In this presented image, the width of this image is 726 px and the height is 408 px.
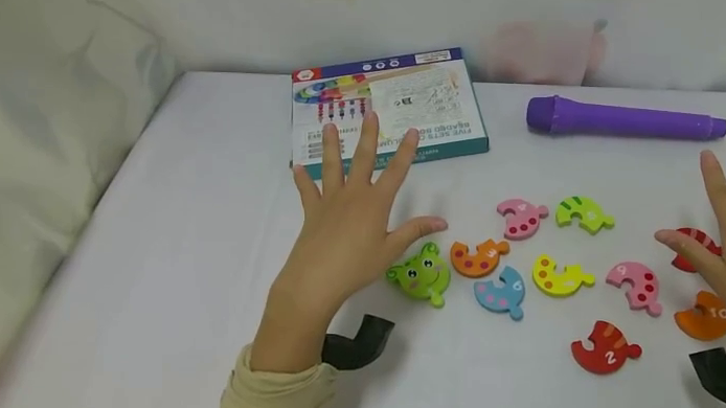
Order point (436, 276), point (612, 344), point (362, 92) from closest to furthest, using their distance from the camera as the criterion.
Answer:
point (612, 344) < point (436, 276) < point (362, 92)

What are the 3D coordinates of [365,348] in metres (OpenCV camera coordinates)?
(0.004, 0.126, 0.411)

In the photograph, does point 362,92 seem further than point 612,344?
Yes

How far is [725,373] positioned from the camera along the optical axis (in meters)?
0.33

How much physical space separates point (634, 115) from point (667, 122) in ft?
0.13

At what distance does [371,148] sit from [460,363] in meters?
0.23

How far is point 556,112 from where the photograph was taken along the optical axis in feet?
1.76

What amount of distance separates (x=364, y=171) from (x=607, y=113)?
31.5cm

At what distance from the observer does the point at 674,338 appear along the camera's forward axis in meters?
0.42

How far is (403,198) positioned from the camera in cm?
57.5

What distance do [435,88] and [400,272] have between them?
255 millimetres

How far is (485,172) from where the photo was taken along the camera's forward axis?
1.832 ft

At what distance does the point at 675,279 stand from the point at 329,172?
1.158ft

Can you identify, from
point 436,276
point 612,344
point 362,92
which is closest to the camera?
point 612,344

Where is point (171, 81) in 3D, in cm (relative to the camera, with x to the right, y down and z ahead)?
(-25.8, -19.0, 74.2)

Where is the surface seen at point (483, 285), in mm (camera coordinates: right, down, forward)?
(119, 90, 485)

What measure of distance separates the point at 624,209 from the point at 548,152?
11.3 centimetres

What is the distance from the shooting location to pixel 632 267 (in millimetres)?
458

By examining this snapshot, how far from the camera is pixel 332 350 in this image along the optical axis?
1.340 feet

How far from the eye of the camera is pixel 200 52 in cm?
69.9

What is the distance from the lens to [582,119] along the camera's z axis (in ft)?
1.74
